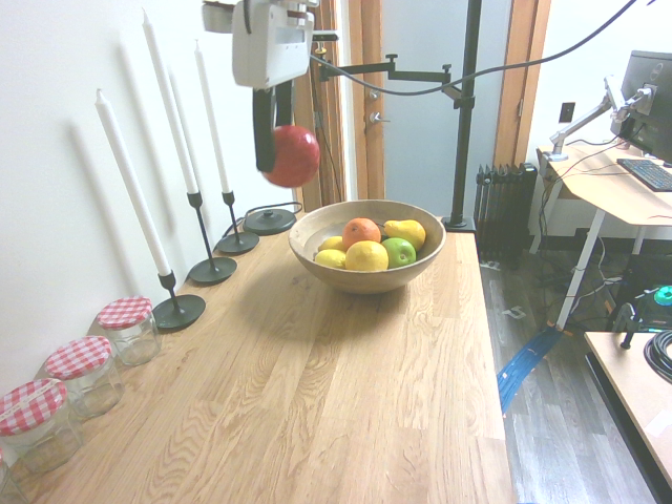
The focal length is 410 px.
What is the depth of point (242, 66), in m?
0.380
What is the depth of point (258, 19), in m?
0.365
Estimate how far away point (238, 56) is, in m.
0.377
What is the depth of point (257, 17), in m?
0.364
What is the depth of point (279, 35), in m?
0.409
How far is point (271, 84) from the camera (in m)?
0.399
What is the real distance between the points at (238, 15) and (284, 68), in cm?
7.6
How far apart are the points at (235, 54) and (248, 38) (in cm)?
1.8
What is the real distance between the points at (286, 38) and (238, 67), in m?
0.085
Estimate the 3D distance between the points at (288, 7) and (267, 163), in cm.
16.1
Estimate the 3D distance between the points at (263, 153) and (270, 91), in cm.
7.3
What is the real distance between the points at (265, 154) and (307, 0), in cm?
16.3
